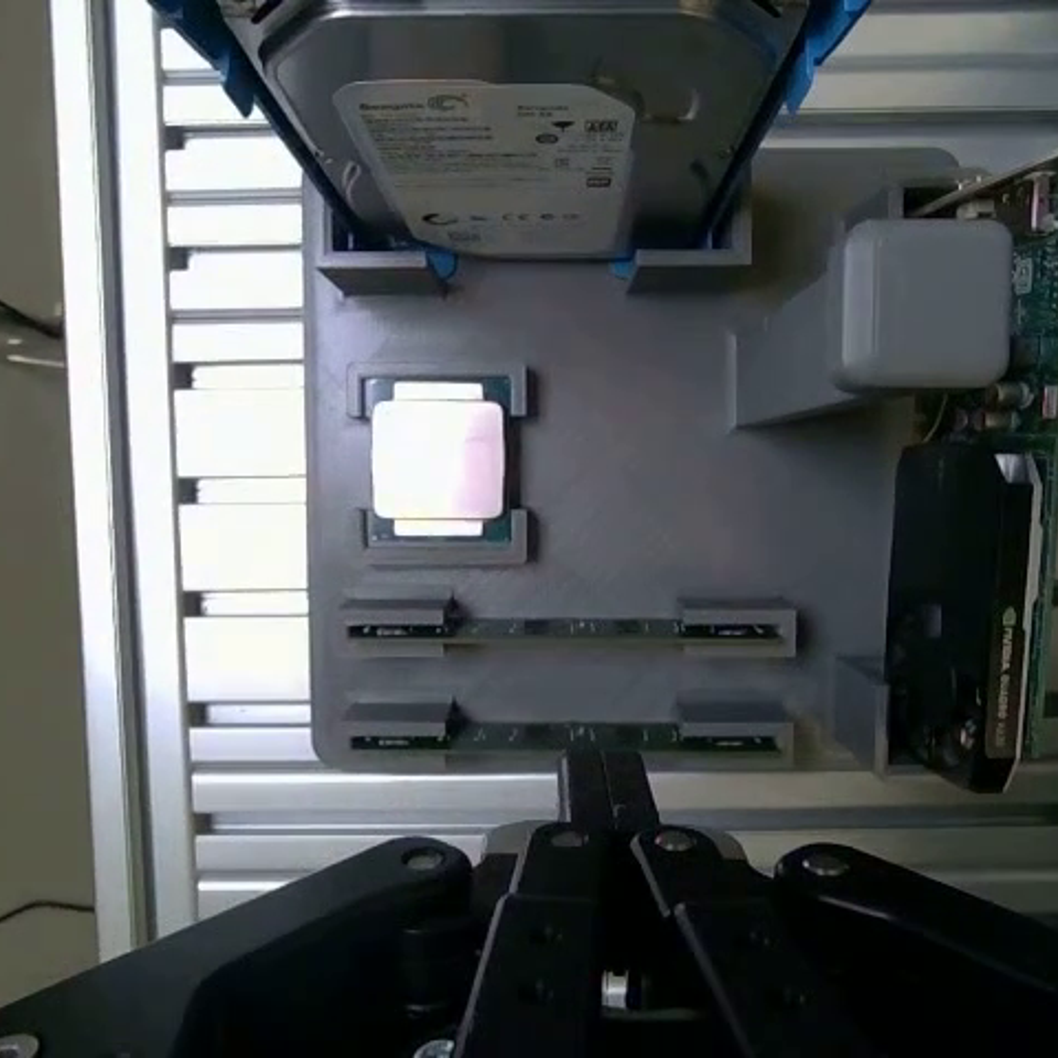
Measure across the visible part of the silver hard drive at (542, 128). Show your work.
True size: about 10.1 cm
Endpoints: (292, 128), (763, 128)
Size in the image = 763 - 292 = 471 px
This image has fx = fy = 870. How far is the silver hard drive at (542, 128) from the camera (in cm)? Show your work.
Depth = focal length * true size / size in the image = 870 * 10.1 / 471 = 18.7 cm
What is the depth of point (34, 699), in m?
1.189
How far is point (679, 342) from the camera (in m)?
0.288
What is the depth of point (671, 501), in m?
0.291
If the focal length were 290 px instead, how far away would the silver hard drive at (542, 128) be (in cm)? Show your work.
Depth = focal length * true size / size in the image = 290 * 10.1 / 471 = 6.2 cm
